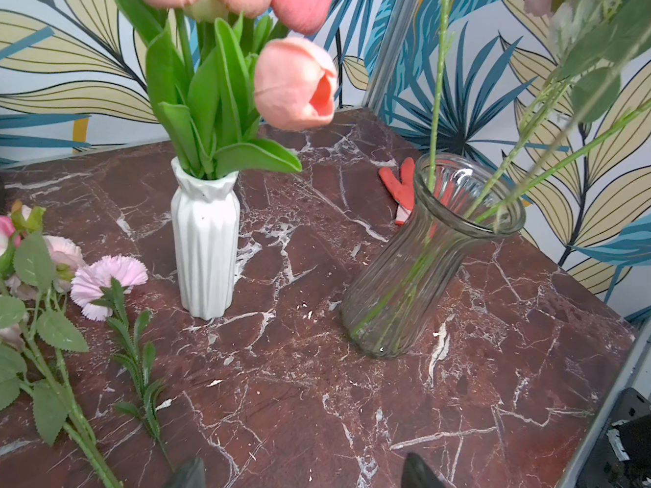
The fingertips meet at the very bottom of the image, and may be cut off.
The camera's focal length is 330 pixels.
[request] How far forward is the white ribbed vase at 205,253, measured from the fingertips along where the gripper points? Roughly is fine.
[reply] Approximately 22 cm.
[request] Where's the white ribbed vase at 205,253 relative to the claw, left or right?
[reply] Left.
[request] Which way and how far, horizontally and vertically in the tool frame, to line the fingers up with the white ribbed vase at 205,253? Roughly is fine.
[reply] Left by 9 cm, down by 3 cm.
